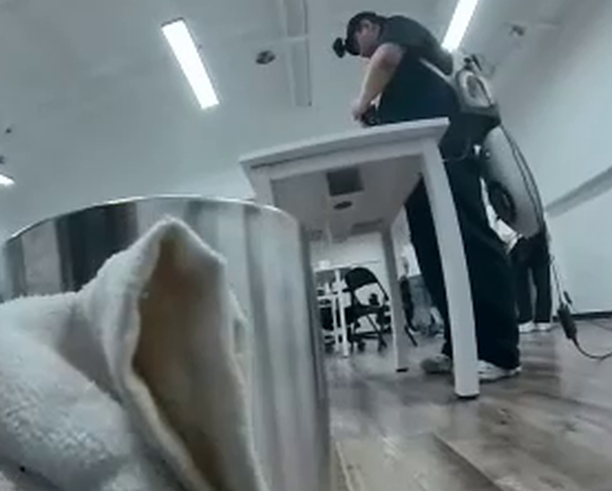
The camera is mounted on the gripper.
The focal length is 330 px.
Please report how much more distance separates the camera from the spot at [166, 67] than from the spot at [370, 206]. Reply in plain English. That's about 2.42 meters.
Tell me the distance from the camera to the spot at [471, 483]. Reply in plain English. 0.37 meters from the camera.
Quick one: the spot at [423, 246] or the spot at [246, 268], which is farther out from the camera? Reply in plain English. It's the spot at [423, 246].
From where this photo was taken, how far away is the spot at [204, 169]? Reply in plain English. Depth: 4.75 meters.
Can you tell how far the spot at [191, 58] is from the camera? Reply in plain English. About 2.86 meters from the camera.
